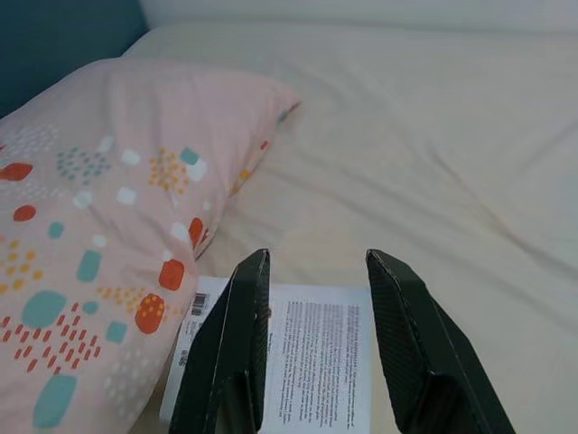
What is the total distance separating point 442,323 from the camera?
0.254ft

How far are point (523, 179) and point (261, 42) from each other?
610mm

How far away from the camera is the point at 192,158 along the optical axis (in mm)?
433

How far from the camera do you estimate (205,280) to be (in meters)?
0.408

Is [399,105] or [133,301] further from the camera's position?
[399,105]

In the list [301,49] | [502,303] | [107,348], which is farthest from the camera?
[301,49]

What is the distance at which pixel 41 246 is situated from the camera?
12.86 inches

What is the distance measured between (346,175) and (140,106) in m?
0.290

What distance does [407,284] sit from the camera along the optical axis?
0.288 ft

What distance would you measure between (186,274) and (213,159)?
149 millimetres

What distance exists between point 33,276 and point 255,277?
0.306 m

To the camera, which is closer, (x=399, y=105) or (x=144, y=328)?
(x=144, y=328)

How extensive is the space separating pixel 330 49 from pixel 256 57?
0.163m

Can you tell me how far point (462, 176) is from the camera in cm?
52.4

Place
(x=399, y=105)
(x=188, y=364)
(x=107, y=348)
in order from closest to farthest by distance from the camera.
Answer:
(x=188, y=364), (x=107, y=348), (x=399, y=105)

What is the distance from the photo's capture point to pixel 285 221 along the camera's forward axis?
18.96 inches

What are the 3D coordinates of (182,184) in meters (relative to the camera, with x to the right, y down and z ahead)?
(-0.117, -0.030, 0.407)

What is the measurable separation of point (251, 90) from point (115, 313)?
36.6cm

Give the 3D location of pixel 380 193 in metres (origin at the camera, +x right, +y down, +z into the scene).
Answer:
(0.127, -0.026, 0.509)

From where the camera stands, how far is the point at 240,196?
0.514 meters

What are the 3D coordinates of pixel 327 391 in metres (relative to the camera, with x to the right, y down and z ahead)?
(0.037, 0.169, 0.348)

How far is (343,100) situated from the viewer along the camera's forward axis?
662 millimetres

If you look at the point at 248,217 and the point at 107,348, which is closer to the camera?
the point at 107,348
